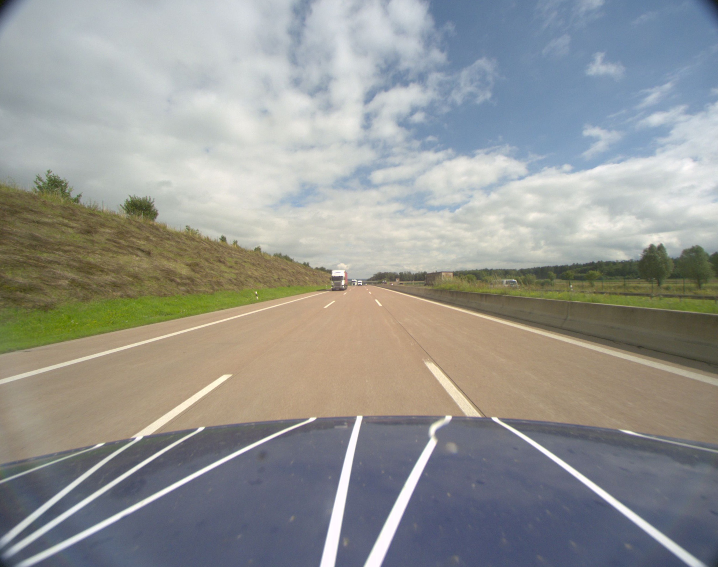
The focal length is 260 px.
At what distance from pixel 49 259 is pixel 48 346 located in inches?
462

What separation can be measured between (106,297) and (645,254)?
99367 millimetres

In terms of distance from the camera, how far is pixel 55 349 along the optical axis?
7.66 m

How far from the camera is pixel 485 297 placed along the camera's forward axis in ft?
41.9

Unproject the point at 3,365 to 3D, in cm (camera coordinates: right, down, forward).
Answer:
(-822, 191, 613)

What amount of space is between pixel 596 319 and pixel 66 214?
34273 millimetres

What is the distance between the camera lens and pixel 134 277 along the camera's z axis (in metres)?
18.9

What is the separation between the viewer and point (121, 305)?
1498 centimetres

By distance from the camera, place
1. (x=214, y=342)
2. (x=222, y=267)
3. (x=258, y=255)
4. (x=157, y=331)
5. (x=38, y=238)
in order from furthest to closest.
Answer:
(x=258, y=255)
(x=222, y=267)
(x=38, y=238)
(x=157, y=331)
(x=214, y=342)

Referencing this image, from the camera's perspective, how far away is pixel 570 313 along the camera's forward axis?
7.46 meters

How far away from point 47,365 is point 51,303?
9651 millimetres

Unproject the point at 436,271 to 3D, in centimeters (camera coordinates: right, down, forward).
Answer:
(1880, -280, 6361)

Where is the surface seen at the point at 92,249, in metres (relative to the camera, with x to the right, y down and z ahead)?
(-19.17, -2.44, 19.11)

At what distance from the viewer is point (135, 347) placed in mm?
7596

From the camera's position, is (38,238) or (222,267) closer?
(38,238)

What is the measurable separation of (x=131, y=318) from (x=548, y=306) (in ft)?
60.3

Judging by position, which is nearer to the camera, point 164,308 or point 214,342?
point 214,342

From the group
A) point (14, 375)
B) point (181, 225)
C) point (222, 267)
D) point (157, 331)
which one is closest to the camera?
point (14, 375)

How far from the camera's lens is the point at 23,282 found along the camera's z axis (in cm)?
1246

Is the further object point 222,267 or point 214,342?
point 222,267

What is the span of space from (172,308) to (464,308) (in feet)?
60.0

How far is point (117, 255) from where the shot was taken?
67.8 feet

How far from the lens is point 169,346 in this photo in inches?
296
